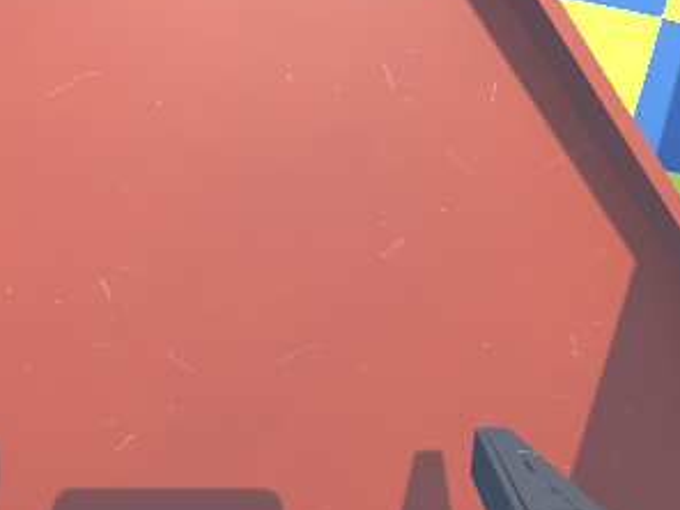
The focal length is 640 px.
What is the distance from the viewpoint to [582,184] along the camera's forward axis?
0.421 feet

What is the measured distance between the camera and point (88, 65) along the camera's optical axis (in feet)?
0.35

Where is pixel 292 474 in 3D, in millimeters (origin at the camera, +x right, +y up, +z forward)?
(-10, -45, 137)

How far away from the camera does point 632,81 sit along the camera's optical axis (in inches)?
5.00

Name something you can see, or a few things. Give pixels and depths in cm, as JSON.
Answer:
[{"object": "tray", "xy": [168, 244], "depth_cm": 12.0}]

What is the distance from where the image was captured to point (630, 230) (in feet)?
0.43

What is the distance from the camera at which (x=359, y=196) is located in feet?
0.40

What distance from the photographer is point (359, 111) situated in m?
0.12

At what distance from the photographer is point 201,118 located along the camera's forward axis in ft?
0.37

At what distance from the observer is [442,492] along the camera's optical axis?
0.14 m
